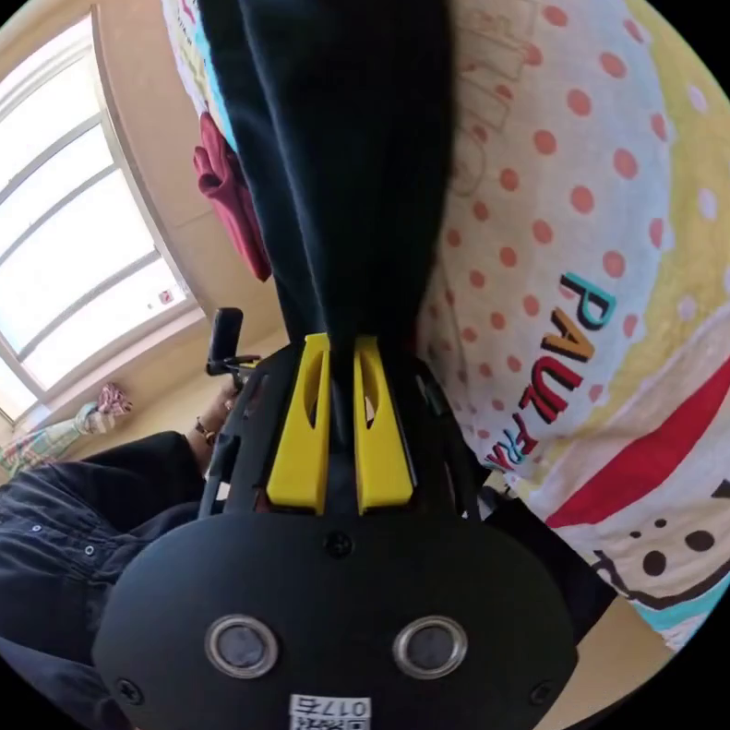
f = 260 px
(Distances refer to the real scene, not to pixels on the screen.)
The spot at pixel (145,386) and the spot at pixel (156,379) are 0.4 ft apart.
The estimated depth of the spot at pixel (180,226) from the camera is 3.1 ft.
From the viewpoint of this photo, the spot at pixel (147,180) is 2.3 ft away.
Taking depth into account, the spot at pixel (139,383) and the spot at pixel (147,180) are 4.3 ft apart.
distance from the spot at pixel (130,382) to the spot at pixel (180,226) is roughly 3.7 ft
The depth of the spot at pixel (145,386) is 4.5 ft.
